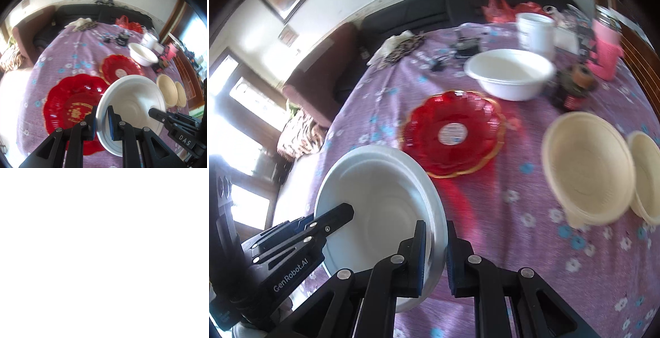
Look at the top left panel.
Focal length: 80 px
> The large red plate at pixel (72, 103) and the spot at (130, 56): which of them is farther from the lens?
The spot at (130, 56).
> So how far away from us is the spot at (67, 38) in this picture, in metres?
0.337 metres.
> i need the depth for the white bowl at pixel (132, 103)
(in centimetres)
14.7 centimetres.
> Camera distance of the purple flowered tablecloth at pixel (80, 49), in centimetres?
31.0 centimetres.
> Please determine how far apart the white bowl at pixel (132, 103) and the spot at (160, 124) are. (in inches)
3.0 inches.
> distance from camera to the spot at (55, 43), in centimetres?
30.3 centimetres.
